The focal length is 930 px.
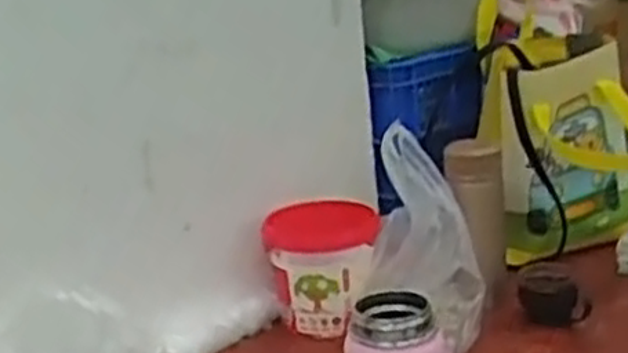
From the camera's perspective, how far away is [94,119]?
101.3cm

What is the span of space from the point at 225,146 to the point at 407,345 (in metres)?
0.40

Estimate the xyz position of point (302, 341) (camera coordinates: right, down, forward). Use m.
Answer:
(-0.013, 0.186, 1.057)

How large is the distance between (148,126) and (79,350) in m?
0.25

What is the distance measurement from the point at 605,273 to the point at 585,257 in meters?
0.05

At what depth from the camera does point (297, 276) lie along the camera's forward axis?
1.06m

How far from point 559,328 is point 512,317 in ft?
0.18

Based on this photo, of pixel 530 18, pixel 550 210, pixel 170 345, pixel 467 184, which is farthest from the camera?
pixel 530 18

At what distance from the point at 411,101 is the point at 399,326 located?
26.00 inches

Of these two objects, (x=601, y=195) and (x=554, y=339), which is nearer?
(x=554, y=339)

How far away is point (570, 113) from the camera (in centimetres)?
126.3

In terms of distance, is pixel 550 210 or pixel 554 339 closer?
pixel 554 339

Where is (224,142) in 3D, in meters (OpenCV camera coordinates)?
(-0.101, -0.038, 1.047)

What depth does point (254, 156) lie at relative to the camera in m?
1.08

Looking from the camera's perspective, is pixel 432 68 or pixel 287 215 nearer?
pixel 287 215

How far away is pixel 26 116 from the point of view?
101.9 centimetres

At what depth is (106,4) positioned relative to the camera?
2.969ft

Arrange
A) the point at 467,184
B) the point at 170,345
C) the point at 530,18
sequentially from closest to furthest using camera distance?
the point at 170,345, the point at 467,184, the point at 530,18

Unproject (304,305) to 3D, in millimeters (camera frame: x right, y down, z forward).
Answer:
(-11, 146, 1061)

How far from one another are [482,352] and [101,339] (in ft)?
1.29

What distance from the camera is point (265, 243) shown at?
1.08m

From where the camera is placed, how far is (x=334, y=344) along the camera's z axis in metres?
1.05

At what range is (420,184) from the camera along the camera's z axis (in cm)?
105.0
